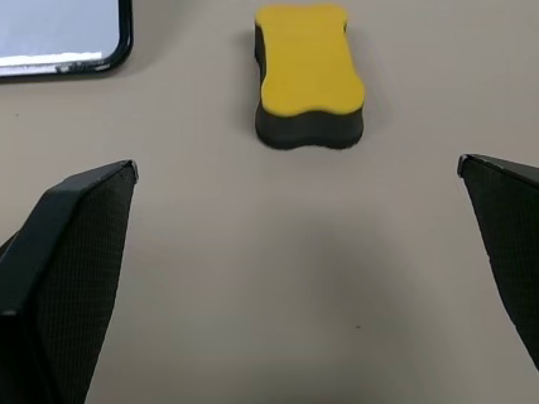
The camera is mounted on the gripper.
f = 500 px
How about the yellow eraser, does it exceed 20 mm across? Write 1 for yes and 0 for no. 1
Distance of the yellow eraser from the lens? 181 mm
